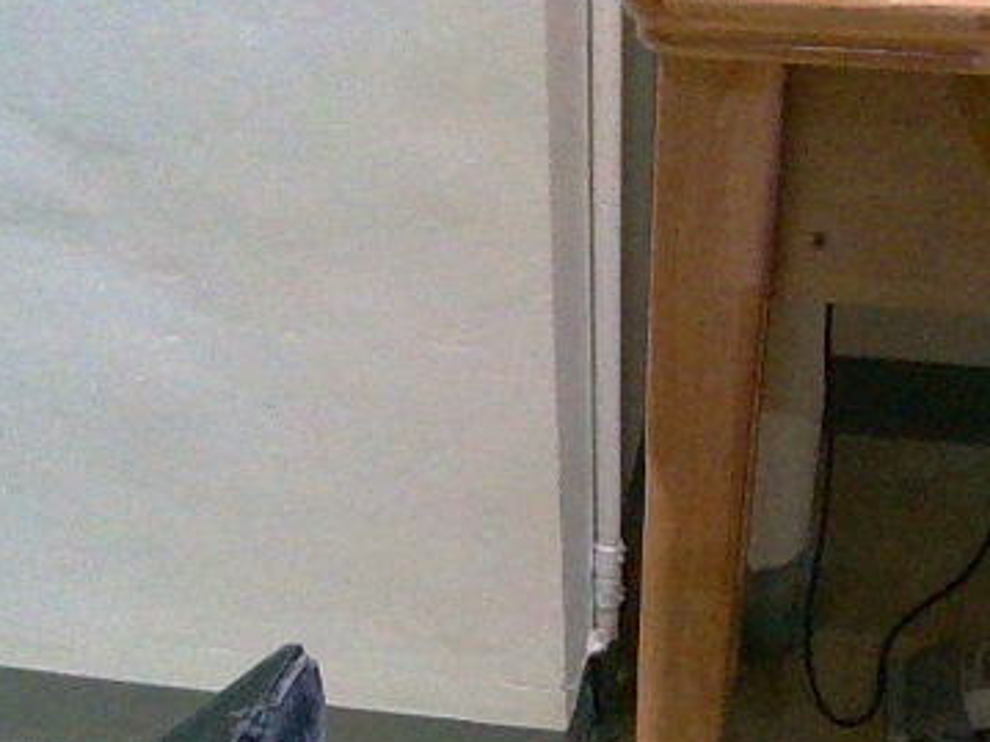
Operator: How much more forward travel do the fingers need to be level with the desk leg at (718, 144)? In millimeters, please. Just the number.
Robot: 261
Operator: Tell me if the tool tip is pointed at the desk leg with no more than 35 millimeters of miss. Reply YES or NO.
Robot: YES
